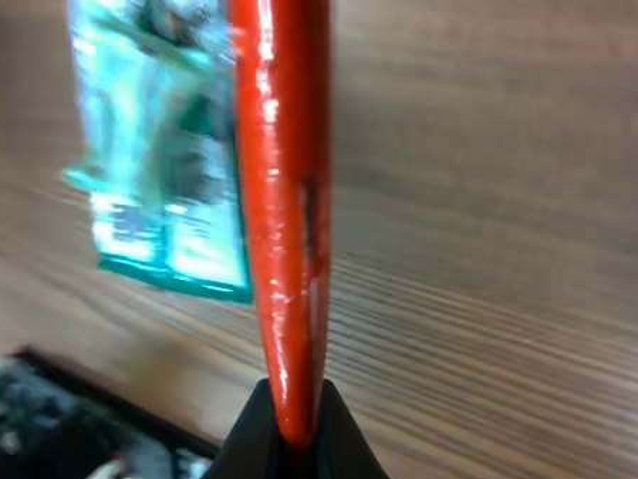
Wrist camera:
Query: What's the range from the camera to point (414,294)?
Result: Roughly 0.279 m.
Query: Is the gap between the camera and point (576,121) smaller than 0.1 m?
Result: nope
